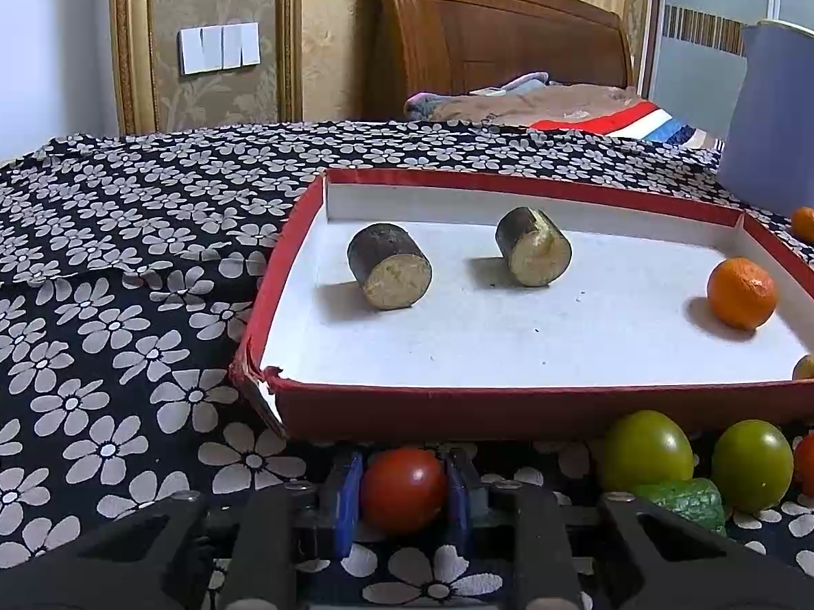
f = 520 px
[request] If the gripper ignored the item closer to the image's bottom edge, which of the dark sugarcane chunk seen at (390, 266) or the red tomato seen at (405, 480) would it pick?
[reply] the dark sugarcane chunk
[request] To touch the red tomato seen at (405, 480), would the camera have to travel farther than the dark sugarcane chunk is from it?
[reply] no
[request] If the photo were flipped upside down, which of the red tomato seen at (405, 480) or the dark sugarcane chunk would end up nearer the bottom edge?
[reply] the dark sugarcane chunk
[request] Would a student be correct in claiming the camera is closer to the dark sugarcane chunk than to the red tomato seen at (405, 480)?
[reply] no
